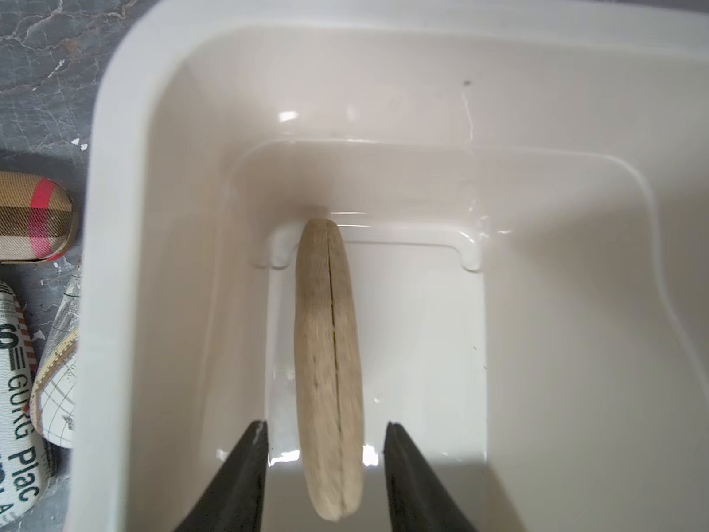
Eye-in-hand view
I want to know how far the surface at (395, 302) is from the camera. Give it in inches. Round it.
10 in
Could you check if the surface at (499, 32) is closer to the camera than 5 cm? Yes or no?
no
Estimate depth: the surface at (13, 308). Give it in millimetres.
189 mm
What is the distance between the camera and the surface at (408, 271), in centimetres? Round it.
25 cm
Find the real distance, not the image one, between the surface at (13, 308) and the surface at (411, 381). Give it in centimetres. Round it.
30 cm
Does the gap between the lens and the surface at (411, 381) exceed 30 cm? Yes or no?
no
